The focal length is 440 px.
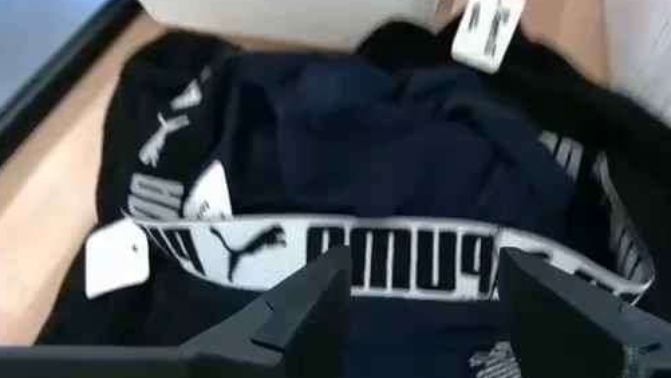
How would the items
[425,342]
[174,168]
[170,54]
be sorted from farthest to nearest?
[170,54], [174,168], [425,342]

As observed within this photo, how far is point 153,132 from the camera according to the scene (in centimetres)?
25.7

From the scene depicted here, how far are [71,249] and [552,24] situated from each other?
40.3 cm

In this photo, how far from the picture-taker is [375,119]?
18.7cm

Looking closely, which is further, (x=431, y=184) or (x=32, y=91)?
(x=32, y=91)

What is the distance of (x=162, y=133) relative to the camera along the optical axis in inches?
9.77

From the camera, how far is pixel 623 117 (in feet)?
0.81

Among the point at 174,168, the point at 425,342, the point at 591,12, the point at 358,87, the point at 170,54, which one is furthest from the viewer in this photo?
the point at 591,12

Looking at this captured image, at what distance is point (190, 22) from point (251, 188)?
0.27 m

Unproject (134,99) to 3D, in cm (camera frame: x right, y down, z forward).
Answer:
(-12.9, -5.7, 29.2)

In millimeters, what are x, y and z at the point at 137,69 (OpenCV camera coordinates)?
(-129, -79, 297)

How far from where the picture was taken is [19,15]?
444 millimetres

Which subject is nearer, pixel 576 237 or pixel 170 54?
pixel 576 237

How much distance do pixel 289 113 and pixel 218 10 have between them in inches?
9.01

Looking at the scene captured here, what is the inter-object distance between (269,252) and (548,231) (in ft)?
0.40

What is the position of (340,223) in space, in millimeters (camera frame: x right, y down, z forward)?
(2, 14, 173)

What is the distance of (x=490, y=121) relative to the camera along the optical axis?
18.7cm

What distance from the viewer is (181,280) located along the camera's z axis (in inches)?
8.81

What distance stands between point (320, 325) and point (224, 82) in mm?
198

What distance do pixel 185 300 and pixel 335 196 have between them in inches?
4.05

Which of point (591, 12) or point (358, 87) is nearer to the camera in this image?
point (358, 87)

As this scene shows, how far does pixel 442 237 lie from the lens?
0.17m

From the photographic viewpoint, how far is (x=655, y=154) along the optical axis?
244 millimetres
